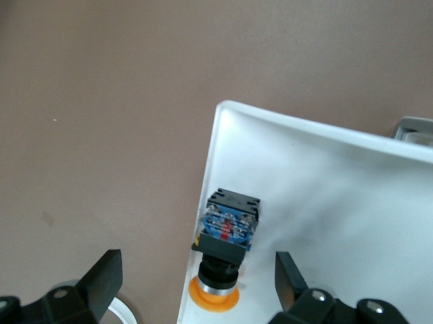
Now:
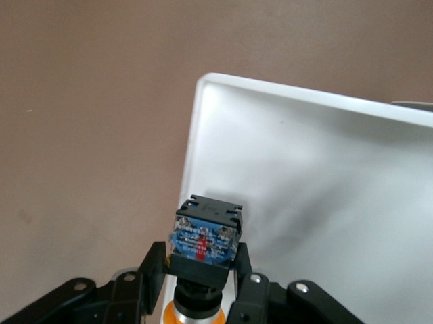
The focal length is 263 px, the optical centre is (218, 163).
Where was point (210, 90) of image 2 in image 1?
[227, 112]
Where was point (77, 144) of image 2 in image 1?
[98, 151]
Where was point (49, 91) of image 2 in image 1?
[74, 102]
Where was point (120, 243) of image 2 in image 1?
[136, 246]
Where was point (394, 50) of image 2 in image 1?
[406, 66]
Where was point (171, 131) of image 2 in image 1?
[187, 141]
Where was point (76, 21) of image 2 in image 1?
[100, 38]
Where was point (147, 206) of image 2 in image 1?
[162, 212]
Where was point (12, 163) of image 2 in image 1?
[38, 168]
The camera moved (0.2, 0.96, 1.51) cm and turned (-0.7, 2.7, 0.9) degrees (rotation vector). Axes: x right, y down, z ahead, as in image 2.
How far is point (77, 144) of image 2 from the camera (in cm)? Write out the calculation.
Same point in image 1: (98, 151)
Lens distortion: small
With the camera's turn undone = (98, 151) rotated by (0.7, -2.7, -0.9) degrees = (82, 149)
Disparity in x = 82 - 77 = 5 px, too small to triangulate
Estimated depth ~ 44.7 cm
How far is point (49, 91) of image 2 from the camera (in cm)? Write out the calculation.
Same point in image 1: (74, 102)
Lens distortion: small
With the camera's turn undone = (74, 102) rotated by (0.7, -2.7, -0.9) degrees = (56, 99)
Disparity in y = 99 - 91 = 8 px, too small to triangulate
Estimated depth ~ 43.0 cm
